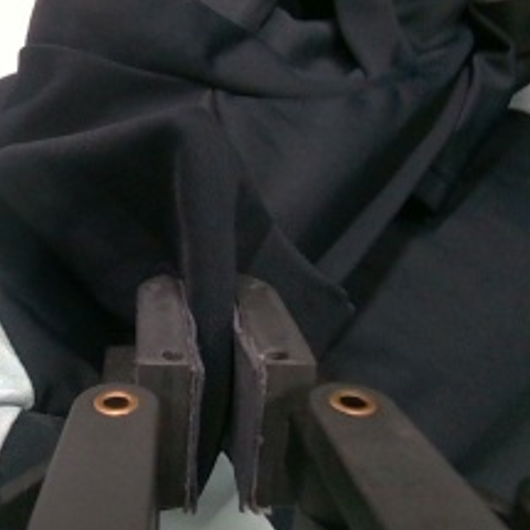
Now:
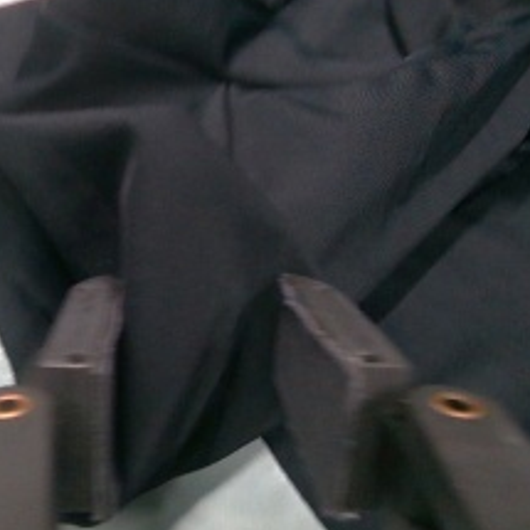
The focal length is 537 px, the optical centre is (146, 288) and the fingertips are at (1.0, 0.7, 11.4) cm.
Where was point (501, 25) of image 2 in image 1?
[440, 48]
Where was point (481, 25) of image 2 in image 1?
[427, 49]
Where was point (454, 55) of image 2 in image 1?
[413, 78]
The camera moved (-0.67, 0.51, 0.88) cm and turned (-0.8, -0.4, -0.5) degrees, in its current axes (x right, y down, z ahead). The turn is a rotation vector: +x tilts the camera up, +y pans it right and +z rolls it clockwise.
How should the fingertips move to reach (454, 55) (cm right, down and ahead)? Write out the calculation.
Match in image 1: (413, 78)
Lens distortion: small
With the camera's turn undone = (413, 78) rotated by (0.8, 0.4, 0.5) degrees = (421, 71)
Shift in x = 421 - 454 = -33 px
Pixels from centre = 421 - 146 = 275 px
Depth = (focal length · move right - pixels from centre · move ahead) / shift = (537 · (-0.67) - 275 · 0.88) / (-33) = (-359.79 - 242) / (-33) = -601.79 / (-33) = 18.2 cm
Right of the camera ≈ 10.6 cm
Down from the camera ≈ -8.0 cm
From the fingertips = (right, down, depth) - fingertips = (10.6, -8.0, 18.2) - (1.0, 0.7, 11.4) = (9.6, -8.7, 6.8) cm
If I closed now, would that point be between the fingertips? no
